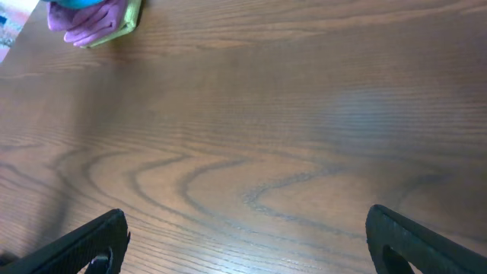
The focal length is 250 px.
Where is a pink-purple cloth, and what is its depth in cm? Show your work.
Pixel: (92, 22)
Edge pixels: (48, 25), (120, 22)
Size in the image = sqrt((120 - 48)**2 + (25 - 22)**2) = 72 px
Physical size ~ 14.5 cm
Depth = focal length * physical size / size in the image = 250 * 14.5 / 72 = 50.3 cm
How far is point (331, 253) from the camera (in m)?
0.228
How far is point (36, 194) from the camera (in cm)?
43.8
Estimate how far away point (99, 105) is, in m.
0.462
